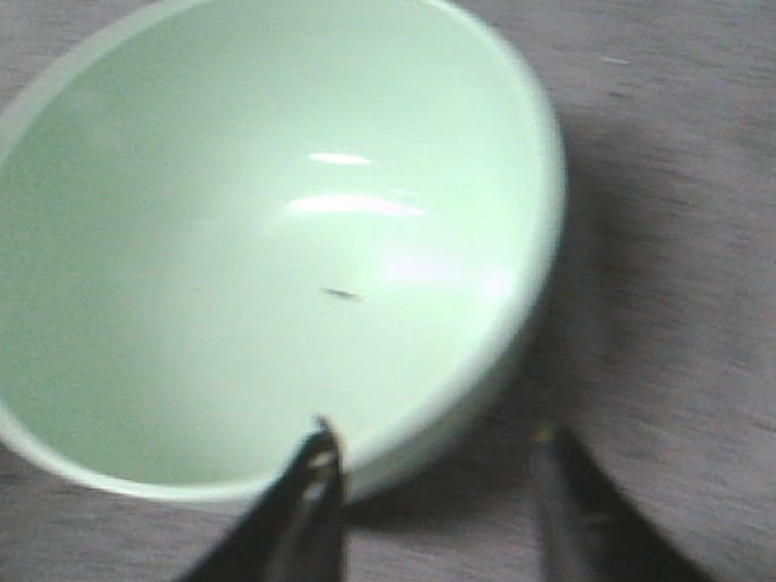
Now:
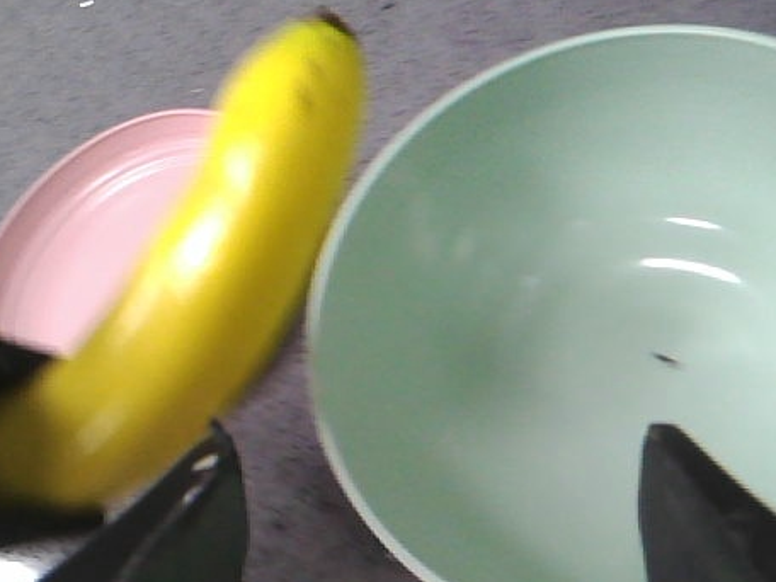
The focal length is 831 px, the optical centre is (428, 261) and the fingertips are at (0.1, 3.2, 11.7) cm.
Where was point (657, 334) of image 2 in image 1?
[332, 270]
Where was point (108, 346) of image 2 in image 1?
out of view
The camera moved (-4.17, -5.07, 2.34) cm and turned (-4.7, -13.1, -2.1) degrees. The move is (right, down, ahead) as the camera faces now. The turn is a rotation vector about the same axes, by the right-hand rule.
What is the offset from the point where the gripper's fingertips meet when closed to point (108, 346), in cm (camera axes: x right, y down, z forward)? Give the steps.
Same point in image 1: out of view, so can't triangulate
Depth ≈ 21.3 cm
Right of the camera = (x − centre x) × depth ÷ focal length = (108 − 428) × 21.3 ÷ 831 = -8.2 cm
Down from the camera = (y − centre y) × depth ÷ focal length = (346 − 261) × 21.3 ÷ 831 = 2.2 cm
Offset = (right, down, depth) − fingertips = (-8.2, 2.2, 21.3) − (0.1, 3.2, 11.7) = (-8.3, -1.0, 9.6) cm
Would the fingertips close on that exact spot? no
